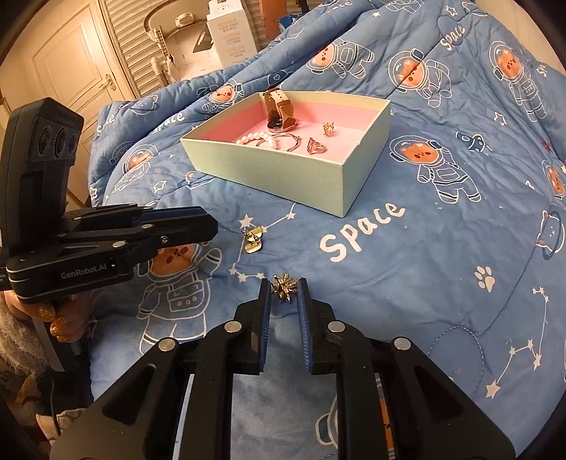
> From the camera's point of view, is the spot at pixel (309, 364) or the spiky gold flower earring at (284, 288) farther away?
spiky gold flower earring at (284, 288)
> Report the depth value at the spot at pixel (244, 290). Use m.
0.139
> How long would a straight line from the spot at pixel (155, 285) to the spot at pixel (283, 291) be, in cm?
10.8
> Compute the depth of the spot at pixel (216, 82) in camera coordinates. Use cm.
34.5
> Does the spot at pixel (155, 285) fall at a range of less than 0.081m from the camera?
No
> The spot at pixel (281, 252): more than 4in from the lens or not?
Yes
